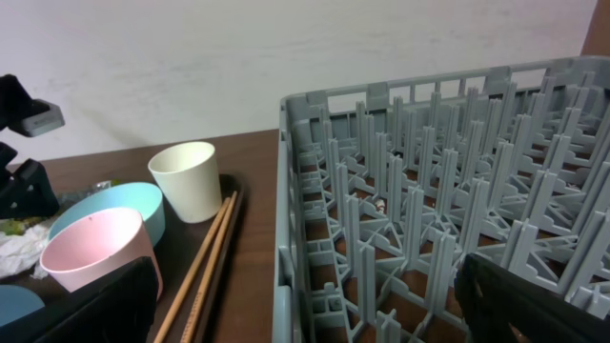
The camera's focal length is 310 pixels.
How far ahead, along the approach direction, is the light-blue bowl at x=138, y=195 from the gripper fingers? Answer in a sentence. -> The axial distance from the jaws to the light-blue bowl at x=138, y=195 is 26.6 cm.
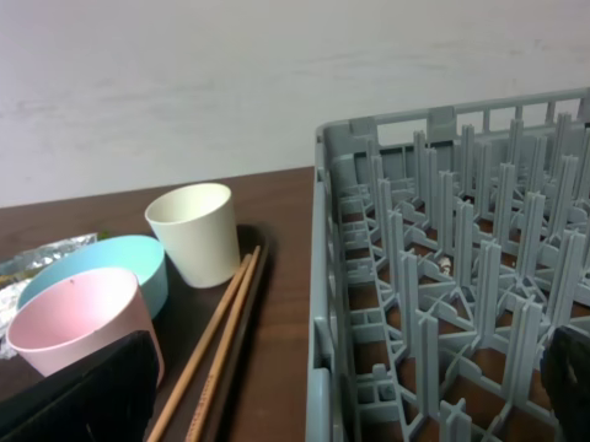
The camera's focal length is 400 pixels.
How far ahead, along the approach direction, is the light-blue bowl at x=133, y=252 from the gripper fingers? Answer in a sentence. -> The axial distance from the jaws to the light-blue bowl at x=133, y=252 is 26.5 cm.
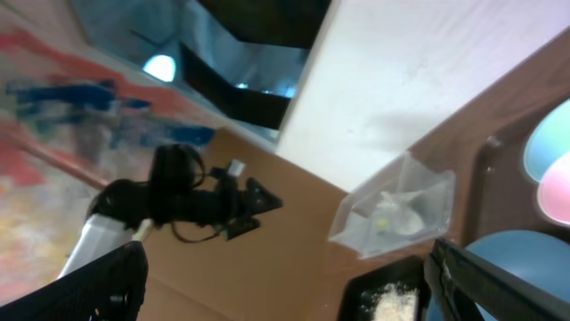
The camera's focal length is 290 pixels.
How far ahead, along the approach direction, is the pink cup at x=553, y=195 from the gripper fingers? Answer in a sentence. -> The axial distance from the jaws to the pink cup at x=553, y=195 is 14.7 cm.
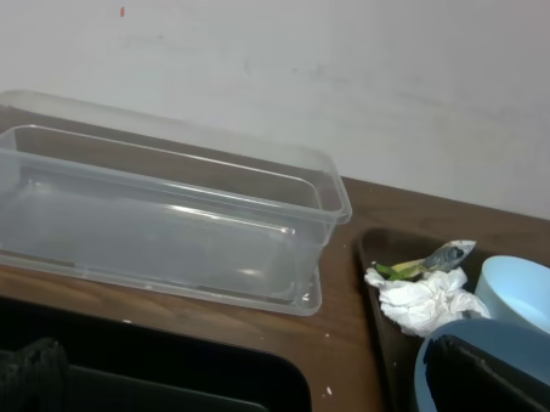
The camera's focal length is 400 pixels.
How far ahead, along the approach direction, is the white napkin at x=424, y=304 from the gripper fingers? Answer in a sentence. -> The axial distance from the jaws to the white napkin at x=424, y=304 is 20.9 cm.
